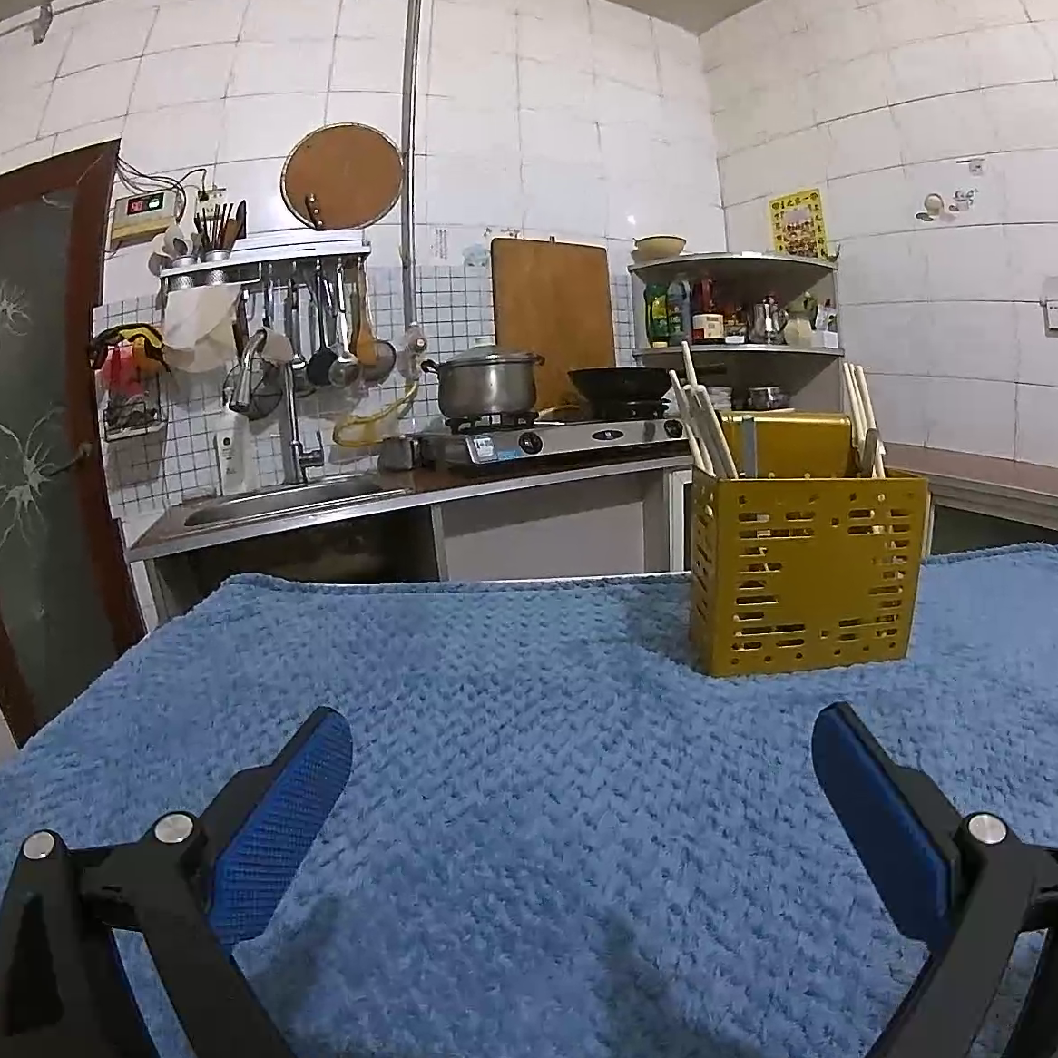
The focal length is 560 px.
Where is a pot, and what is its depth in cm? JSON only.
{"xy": [485, 379], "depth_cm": 125.3}
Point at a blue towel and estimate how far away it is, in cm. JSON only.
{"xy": [581, 904], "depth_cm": 18.4}
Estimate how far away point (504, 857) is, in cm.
20.9
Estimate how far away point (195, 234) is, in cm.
103.0
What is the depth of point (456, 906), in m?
0.183
